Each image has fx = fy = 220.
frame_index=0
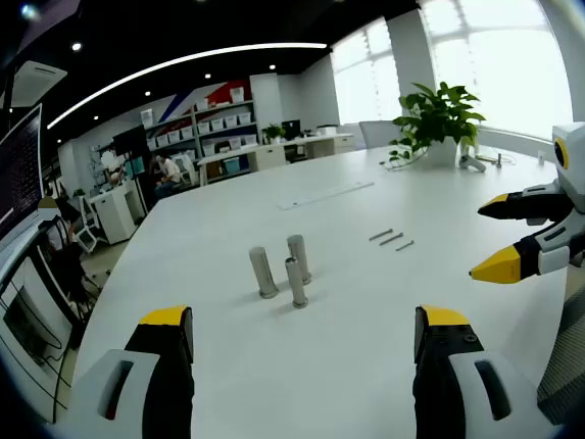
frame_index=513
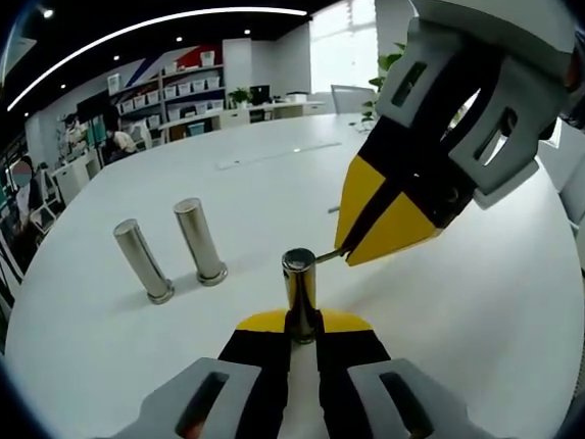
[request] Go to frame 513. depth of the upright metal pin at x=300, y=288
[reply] 0.089 m
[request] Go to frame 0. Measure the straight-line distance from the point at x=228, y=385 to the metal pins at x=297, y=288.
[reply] 0.128 m
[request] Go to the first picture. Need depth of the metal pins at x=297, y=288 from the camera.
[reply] 0.227 m
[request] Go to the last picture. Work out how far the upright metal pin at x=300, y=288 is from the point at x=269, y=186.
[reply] 0.228 m
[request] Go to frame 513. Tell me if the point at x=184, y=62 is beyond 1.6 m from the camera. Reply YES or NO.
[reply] YES
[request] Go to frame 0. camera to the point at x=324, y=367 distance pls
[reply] 0.159 m
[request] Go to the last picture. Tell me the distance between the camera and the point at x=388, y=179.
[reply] 0.083 m
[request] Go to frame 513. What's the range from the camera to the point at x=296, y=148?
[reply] 0.470 m
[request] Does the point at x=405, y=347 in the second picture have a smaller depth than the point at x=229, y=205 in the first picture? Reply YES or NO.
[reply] YES
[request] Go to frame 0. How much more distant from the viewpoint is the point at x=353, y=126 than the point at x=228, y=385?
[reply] 3.505 m
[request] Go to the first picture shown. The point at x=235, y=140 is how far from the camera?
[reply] 4.591 m
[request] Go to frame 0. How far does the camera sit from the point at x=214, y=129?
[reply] 4.400 m
